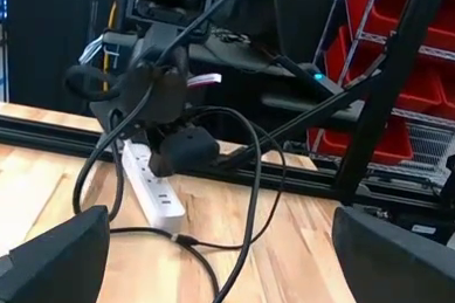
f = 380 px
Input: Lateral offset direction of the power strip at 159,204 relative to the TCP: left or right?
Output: left
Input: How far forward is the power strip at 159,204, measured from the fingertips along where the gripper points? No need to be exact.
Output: about 359 millimeters
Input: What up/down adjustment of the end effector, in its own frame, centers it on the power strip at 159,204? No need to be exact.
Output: 177 millimeters down
